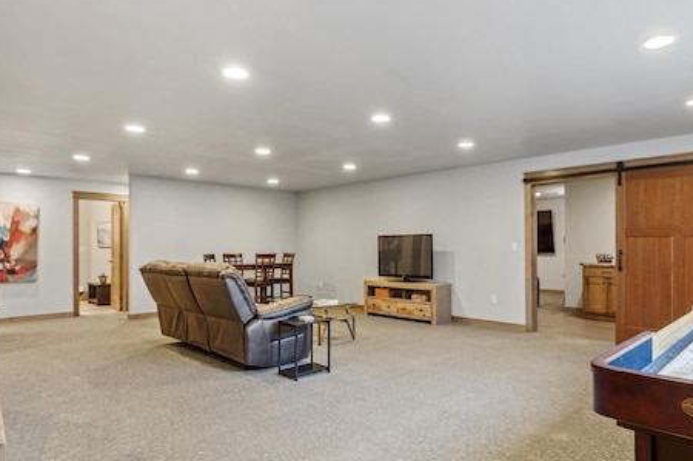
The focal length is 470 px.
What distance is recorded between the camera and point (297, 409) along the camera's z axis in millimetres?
3465

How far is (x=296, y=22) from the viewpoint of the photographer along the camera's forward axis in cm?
268

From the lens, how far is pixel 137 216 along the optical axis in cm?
828

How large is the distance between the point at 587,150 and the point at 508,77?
3045 mm

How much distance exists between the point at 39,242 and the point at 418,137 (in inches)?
264

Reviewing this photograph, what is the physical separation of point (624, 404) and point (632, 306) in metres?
4.62

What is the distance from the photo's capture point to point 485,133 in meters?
5.11

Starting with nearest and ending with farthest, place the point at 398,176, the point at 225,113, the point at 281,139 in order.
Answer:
1. the point at 225,113
2. the point at 281,139
3. the point at 398,176

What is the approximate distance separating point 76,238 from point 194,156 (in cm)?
348

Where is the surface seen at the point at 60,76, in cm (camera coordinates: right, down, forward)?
(-206, -111, 367)

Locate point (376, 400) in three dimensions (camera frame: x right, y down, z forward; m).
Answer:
(0.25, 1.32, 3.61)

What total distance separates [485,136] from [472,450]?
11.9ft

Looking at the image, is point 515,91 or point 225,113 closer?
point 515,91

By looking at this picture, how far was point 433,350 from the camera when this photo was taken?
5.31 m

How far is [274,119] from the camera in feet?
15.4

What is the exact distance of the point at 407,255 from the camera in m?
7.83

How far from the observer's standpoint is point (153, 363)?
16.3 ft

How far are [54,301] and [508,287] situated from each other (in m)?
7.50

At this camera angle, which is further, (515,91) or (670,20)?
(515,91)

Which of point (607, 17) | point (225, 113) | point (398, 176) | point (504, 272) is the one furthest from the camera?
point (398, 176)

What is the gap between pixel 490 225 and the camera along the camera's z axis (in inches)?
271

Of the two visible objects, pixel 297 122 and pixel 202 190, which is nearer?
pixel 297 122

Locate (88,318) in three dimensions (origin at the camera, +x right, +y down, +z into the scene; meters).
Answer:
(-4.28, 1.49, 8.26)
